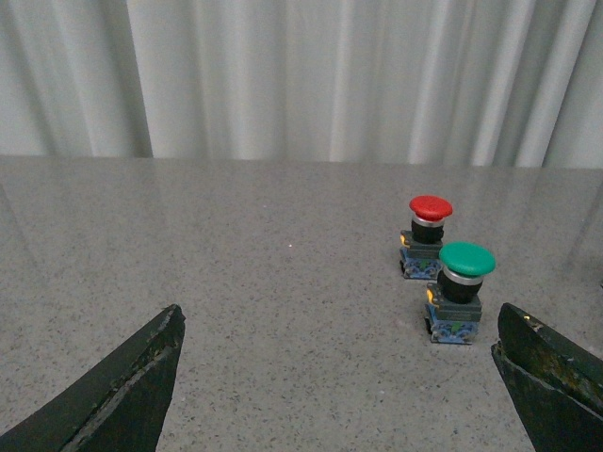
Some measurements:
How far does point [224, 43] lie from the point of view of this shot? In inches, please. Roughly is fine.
about 23 in
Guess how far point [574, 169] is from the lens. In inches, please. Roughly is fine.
about 26 in
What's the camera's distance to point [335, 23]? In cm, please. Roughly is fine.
about 56 cm
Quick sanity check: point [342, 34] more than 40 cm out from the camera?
yes
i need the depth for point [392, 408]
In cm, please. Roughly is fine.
about 24 cm
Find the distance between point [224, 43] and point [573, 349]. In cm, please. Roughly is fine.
about 62 cm
